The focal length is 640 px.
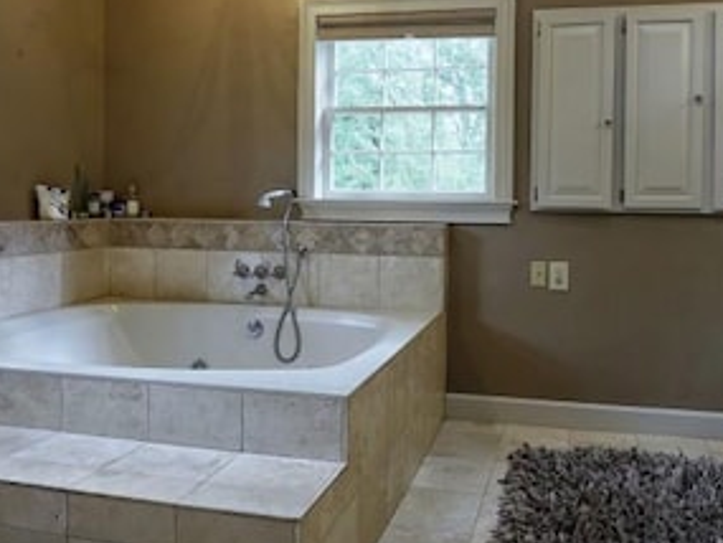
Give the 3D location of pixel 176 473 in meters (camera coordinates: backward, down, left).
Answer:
(-1.78, 0.50, 0.46)

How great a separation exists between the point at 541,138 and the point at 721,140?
76 cm

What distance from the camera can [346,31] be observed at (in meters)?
2.98

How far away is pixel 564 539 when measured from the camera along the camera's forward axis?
1.99 m

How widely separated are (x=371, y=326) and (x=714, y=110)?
67.9 inches

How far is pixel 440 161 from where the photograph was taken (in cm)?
298

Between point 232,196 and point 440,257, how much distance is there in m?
1.11

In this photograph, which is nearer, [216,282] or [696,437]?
[696,437]

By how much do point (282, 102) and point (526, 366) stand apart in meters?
1.72

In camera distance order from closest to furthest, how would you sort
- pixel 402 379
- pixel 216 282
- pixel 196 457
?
1. pixel 196 457
2. pixel 402 379
3. pixel 216 282

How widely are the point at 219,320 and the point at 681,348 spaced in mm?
2084

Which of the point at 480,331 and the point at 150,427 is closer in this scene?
the point at 150,427

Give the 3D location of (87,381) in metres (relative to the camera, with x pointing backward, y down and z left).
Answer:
(-2.03, 0.31, 0.78)

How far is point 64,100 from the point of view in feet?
10.5

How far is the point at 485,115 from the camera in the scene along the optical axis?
2.87 meters

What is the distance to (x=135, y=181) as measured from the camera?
3433 mm

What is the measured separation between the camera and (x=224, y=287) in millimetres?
3237

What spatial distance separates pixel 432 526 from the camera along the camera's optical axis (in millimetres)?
2166

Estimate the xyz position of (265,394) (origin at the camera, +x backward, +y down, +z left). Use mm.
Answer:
(-1856, 325, 249)

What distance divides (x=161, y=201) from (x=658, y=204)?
7.98 feet

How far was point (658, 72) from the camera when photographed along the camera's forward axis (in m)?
2.57

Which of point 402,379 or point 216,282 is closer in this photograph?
point 402,379

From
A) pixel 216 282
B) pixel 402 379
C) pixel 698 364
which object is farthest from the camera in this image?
pixel 216 282
